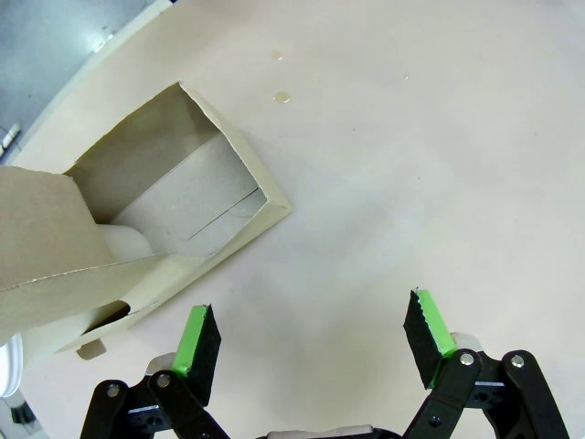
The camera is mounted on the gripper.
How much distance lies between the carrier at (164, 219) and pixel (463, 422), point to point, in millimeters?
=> Approximately 297 mm.
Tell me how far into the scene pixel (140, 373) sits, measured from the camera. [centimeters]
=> 25.2 cm from the camera.
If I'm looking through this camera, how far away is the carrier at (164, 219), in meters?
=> The camera is 0.256 m from the carrier at (164, 219).
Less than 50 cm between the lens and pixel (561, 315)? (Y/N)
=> Y.
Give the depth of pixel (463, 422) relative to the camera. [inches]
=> Around 8.3 in.
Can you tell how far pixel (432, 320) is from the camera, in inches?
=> Estimated at 4.5 in.
